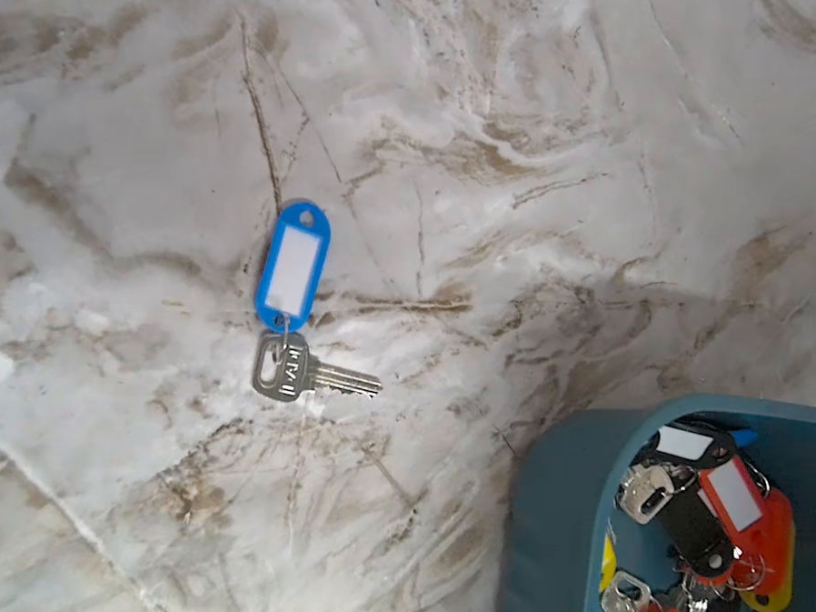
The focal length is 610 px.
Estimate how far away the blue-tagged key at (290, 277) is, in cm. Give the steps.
Real size ~ 4.8 cm
Endpoints: (275, 332), (311, 204)
Apparent size = sqrt((311 - 275)**2 + (332 - 204)**2) = 133 px
Depth = focal length * real size / apparent size = 610 * 4.8 / 133 = 22.0 cm
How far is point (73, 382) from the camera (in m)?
0.210
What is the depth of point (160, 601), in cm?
22.0
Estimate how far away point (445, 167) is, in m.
0.254
